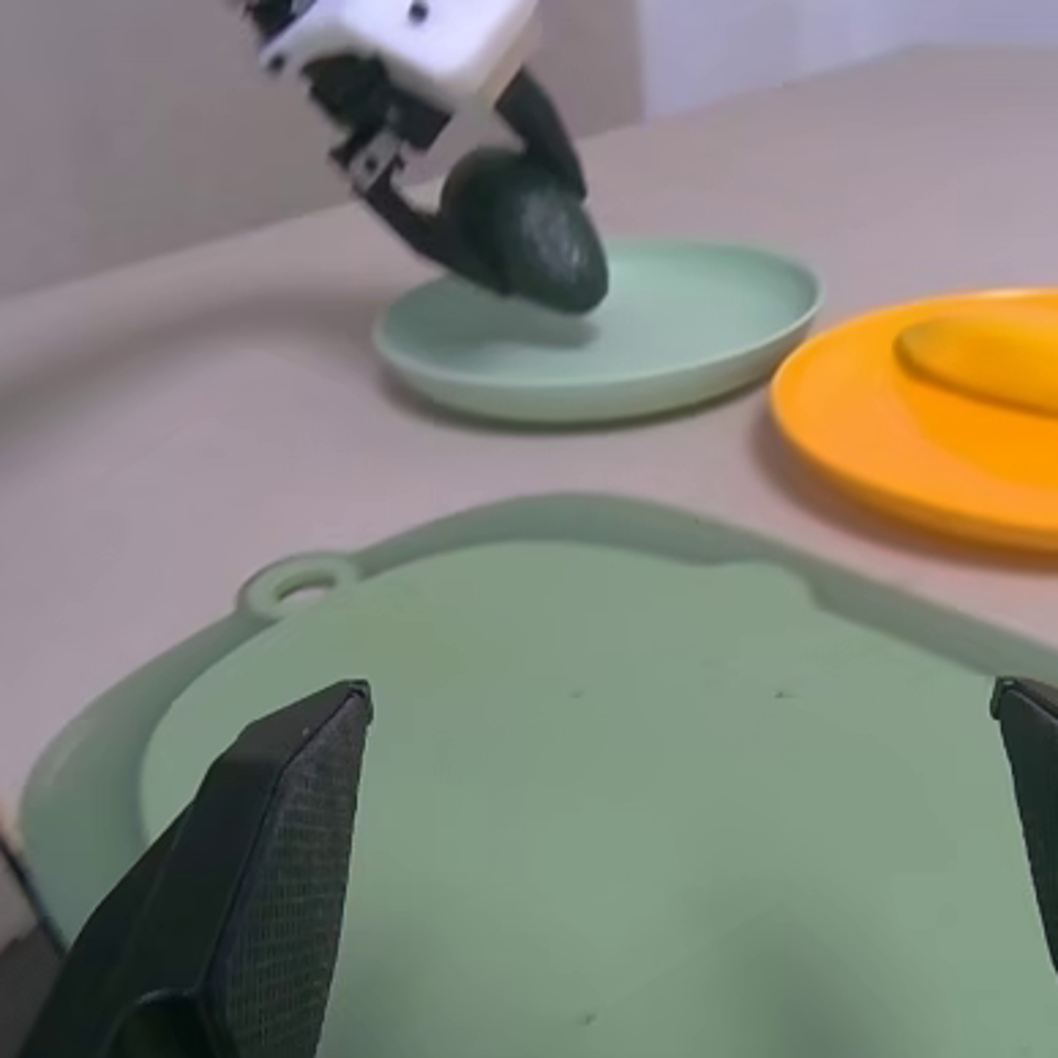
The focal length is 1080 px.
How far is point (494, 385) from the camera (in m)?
0.395
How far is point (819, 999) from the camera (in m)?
0.192
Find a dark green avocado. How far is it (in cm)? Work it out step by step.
Pixel: (514, 211)
Edge pixels: (471, 153), (594, 306)
Span in pixels = √((594 - 471)² + (306 - 153)²) = 196 px
Actual span ≈ 7.2 cm
Depth = focal length · actual span / span in pixels = 1080 · 7.2 / 196 = 39.7 cm
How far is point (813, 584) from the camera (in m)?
0.305
